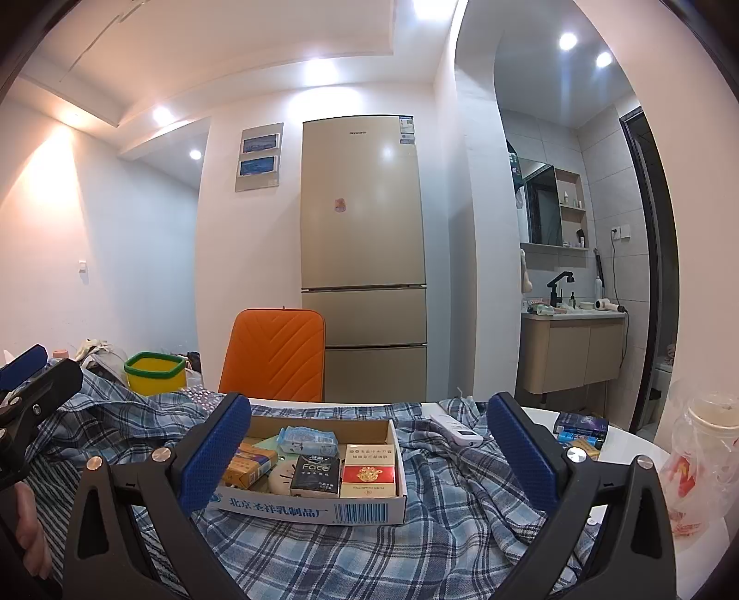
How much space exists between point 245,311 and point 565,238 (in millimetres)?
1968

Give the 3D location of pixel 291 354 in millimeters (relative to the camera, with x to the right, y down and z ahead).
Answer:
(-210, 116, 744)

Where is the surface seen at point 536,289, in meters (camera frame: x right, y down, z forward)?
(1.103, -0.144, 1.639)

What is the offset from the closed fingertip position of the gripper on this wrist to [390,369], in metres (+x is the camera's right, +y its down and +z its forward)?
(0.089, 0.212, 1.056)

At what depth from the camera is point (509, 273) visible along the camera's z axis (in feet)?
3.993

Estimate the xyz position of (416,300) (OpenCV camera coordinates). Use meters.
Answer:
(0.196, -0.044, 1.163)

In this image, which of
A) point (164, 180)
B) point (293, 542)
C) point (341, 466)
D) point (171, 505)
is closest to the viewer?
point (171, 505)

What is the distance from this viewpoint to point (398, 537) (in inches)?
7.84

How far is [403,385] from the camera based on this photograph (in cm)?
118.9

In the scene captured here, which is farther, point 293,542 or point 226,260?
point 226,260

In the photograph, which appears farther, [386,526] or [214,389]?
[214,389]

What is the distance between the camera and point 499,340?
124.3 centimetres

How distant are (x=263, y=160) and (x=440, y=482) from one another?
1979mm

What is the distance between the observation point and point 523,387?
1341mm

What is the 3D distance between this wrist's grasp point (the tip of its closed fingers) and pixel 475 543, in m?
0.195

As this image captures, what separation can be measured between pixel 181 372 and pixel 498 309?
1.249 meters

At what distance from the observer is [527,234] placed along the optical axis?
158.9 cm

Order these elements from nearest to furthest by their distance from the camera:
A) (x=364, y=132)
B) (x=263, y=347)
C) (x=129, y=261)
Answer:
(x=263, y=347)
(x=364, y=132)
(x=129, y=261)

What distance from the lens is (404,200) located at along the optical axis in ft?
3.719

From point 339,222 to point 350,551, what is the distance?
44.62 inches

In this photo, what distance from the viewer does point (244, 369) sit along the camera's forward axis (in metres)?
0.788

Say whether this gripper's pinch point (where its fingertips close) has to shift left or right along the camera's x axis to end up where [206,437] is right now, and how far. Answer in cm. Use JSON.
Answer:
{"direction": "left", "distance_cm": 5.1}

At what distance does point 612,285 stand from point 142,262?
4209mm

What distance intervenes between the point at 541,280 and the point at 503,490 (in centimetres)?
177.2

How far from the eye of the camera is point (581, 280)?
161.8 centimetres

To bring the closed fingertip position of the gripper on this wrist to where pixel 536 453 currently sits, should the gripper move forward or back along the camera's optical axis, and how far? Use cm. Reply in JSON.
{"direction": "back", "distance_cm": 6.5}

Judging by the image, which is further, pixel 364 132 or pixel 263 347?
pixel 364 132
